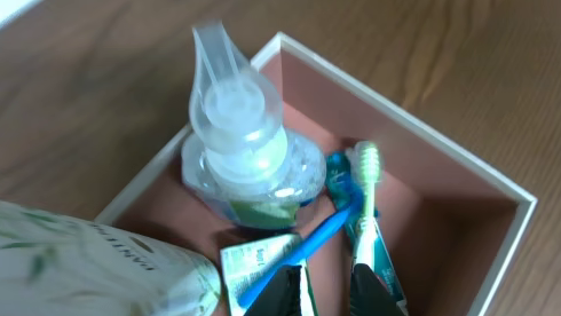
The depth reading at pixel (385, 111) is 0.226 metres.
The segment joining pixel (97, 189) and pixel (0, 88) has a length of 0.133 metres.
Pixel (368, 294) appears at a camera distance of 0.079 metres.
